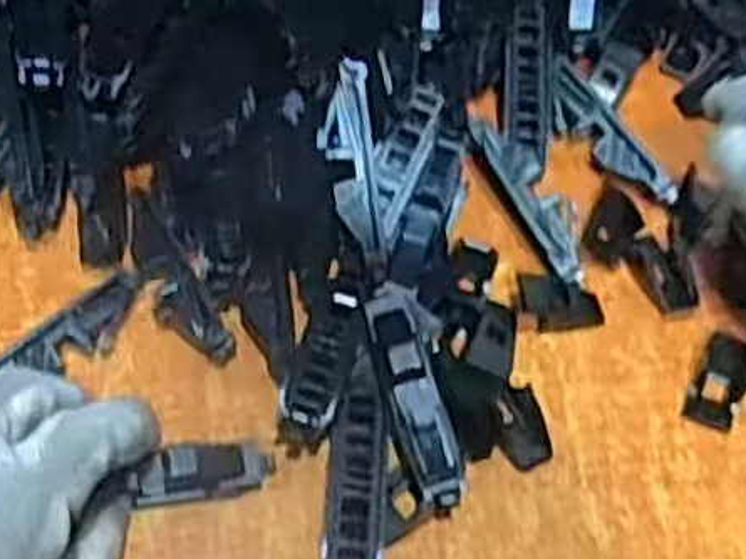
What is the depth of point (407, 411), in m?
0.385
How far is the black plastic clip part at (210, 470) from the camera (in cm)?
38.1
